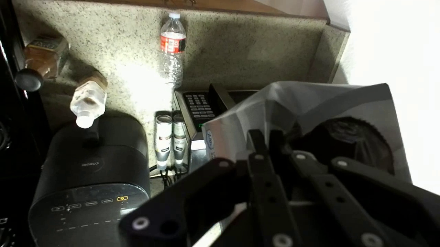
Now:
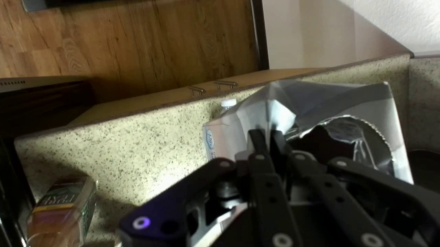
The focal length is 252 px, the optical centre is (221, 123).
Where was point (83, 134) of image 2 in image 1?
[63, 5]
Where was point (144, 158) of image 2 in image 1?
[106, 37]
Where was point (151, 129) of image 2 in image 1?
[114, 18]
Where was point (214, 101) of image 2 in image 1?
[165, 11]
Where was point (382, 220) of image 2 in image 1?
on the gripper
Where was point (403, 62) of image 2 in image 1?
[319, 25]
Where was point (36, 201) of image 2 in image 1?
[25, 44]
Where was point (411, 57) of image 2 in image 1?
[326, 23]
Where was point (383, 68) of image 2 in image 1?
[302, 25]
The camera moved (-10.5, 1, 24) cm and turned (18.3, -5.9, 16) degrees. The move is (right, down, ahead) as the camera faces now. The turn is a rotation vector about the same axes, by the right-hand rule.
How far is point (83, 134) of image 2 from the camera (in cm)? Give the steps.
In image 1: (63, 5)
Lens distortion: small
Without the rotation = (63, 5) rotated by (-18.3, 5.9, -16) degrees = (93, 134)
Disparity in x = 93 − 83 = 10 px
Pixels from centre = 93 − 221 = -128 px
Depth = (focal length × move right − pixels from centre × move ahead) ÷ disparity = (252 × (-10.5) − (-128) × 24) ÷ 10 = (-2646 − (-3072)) ÷ 10 = 426 ÷ 10 = 42.6 cm
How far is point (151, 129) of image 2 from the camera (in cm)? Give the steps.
In image 1: (114, 18)
Lens distortion: small
Without the rotation = (114, 18) rotated by (-18.3, 5.9, -16) degrees = (137, 131)
Disparity in x = 137 − 151 = -14 px
Pixels from centre = 137 − 221 = -84 px
Depth = (focal length × move right − pixels from centre × move ahead) ÷ disparity = (252 × (-10.5) − (-84) × 24) ÷ (-14) = (-2646 − (-2016)) ÷ (-14) = -630 ÷ (-14) = 45.0 cm
